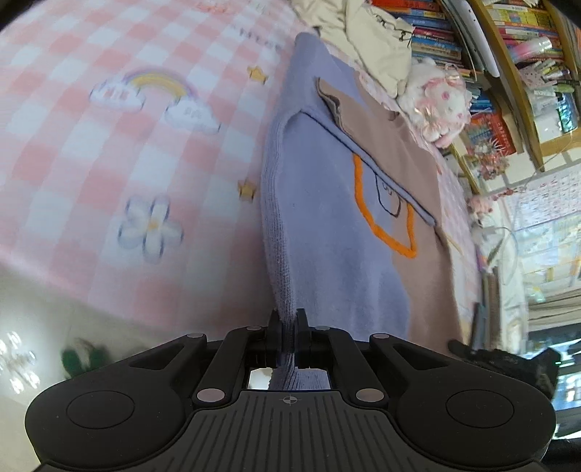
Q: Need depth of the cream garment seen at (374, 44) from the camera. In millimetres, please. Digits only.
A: 410
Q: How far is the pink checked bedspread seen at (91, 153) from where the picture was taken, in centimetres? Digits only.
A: 12.2
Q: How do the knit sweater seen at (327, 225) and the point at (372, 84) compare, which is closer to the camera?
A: knit sweater seen at (327, 225)
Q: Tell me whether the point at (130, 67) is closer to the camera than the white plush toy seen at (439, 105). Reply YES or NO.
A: YES.
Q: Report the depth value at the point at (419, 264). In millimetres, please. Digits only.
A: 323
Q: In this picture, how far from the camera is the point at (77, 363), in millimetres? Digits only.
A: 96
